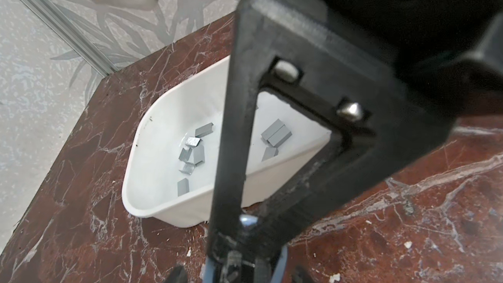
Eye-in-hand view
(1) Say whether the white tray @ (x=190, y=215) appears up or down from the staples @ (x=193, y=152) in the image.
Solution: Down.
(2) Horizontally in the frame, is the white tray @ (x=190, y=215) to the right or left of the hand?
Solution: Left.
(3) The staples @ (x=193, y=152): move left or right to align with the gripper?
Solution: Right.
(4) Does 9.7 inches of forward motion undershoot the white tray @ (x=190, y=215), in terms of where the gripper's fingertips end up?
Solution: No.
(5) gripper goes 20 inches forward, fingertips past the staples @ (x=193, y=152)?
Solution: Yes.
